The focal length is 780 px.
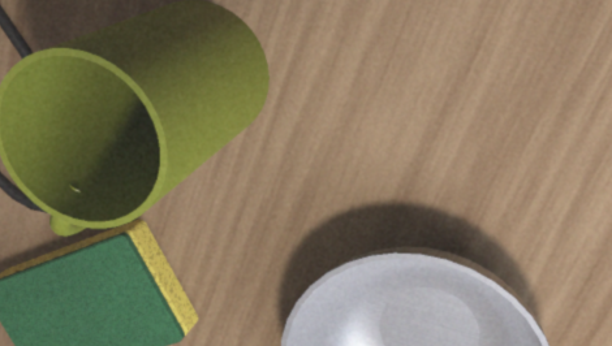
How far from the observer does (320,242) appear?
0.451m

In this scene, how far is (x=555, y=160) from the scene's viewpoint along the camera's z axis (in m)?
0.389

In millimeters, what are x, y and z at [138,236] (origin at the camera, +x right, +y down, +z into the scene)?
(-96, 36, 471)

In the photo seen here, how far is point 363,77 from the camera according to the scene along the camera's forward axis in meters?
0.405

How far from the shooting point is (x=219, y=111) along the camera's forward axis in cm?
36.5

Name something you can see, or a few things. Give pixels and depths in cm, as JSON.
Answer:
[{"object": "mug", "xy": [106, 129], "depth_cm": 40.8}, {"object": "sponge", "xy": [91, 303], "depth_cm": 48.5}]

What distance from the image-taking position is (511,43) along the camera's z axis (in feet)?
1.228

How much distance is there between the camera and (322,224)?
44.6 centimetres

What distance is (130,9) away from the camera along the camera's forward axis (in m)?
0.433

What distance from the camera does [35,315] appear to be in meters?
0.502
